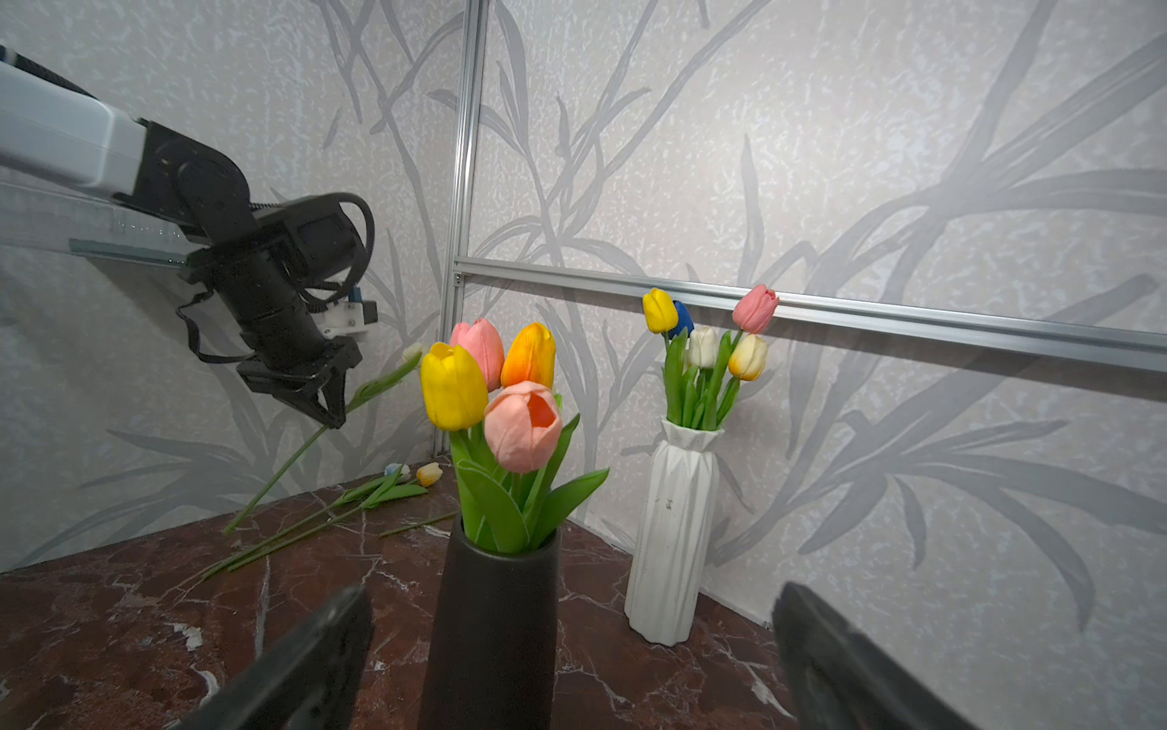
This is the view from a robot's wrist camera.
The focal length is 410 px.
Q: Which is the smaller object in reality, the white vase at pixel (682,482) or the yellow tulip at pixel (451,373)? Format: JSON
A: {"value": "yellow tulip"}
Q: Can you tell me if the black vase at pixel (488,688) is right or left of the white vase at pixel (682,482) in this shot? Format: JSON
A: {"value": "left"}
Q: If the robot picked up the yellow tulip at pixel (451,373), would it need to carry it left or right to reach the white vase at pixel (682,482)? Format: JSON
A: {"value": "right"}
Q: Does moving the black vase at pixel (488,688) to where the white vase at pixel (682,482) is mean moving it farther from the camera or closer to the camera? Format: JSON
A: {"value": "farther"}
Q: Suppose the yellow tulip at pixel (451,373) doesn't move. Would the white vase at pixel (682,482) have to travel farther from the camera or closer to the camera to reach it? Format: JSON
A: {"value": "closer"}
Q: On screen, must the black vase at pixel (488,688) move down or up to reach the yellow tulip at pixel (451,373)? Format: JSON
A: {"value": "up"}
